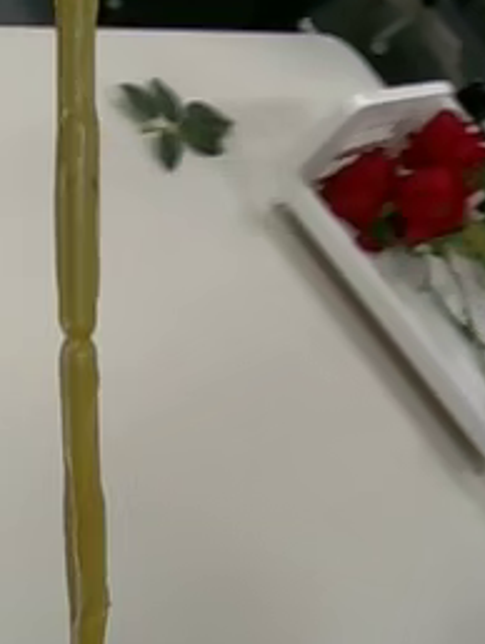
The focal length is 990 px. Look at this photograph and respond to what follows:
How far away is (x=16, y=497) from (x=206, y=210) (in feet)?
1.247

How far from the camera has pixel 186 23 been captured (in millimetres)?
1728

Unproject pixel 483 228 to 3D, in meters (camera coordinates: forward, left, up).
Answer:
(0.978, -0.226, 0.090)

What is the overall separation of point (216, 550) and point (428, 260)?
0.520 meters

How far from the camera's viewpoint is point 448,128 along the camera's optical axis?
1.018 m

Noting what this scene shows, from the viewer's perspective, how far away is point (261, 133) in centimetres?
100.9

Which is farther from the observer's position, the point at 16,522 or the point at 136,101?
the point at 136,101

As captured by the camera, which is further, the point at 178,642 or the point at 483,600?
the point at 483,600

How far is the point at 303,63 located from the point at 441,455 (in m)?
0.548

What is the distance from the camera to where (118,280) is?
2.326 feet

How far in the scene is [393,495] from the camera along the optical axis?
2.583 feet

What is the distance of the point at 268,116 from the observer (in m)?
1.047

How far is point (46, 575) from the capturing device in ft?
1.698

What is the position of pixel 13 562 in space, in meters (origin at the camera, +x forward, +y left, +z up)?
(0.509, 0.121, -0.128)

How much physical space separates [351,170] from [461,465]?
29.2 centimetres

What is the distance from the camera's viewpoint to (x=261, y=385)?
29.64 inches

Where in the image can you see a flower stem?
[86, 520]
